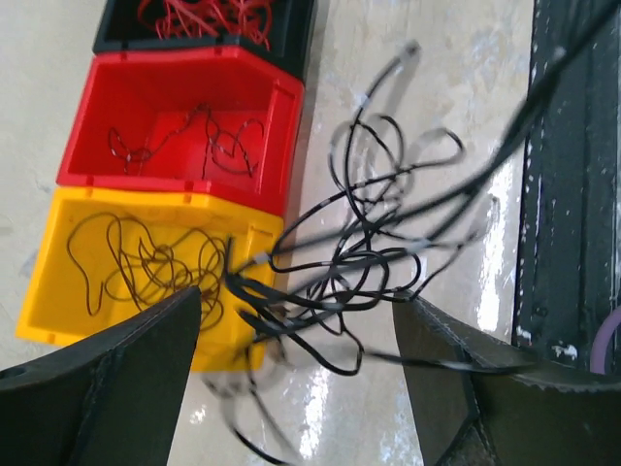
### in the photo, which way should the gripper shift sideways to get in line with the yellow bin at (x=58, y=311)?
left

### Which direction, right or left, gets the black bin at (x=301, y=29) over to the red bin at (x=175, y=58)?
left

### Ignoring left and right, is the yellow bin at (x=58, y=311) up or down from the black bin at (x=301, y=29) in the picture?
down

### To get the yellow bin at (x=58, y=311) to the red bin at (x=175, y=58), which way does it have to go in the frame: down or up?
up

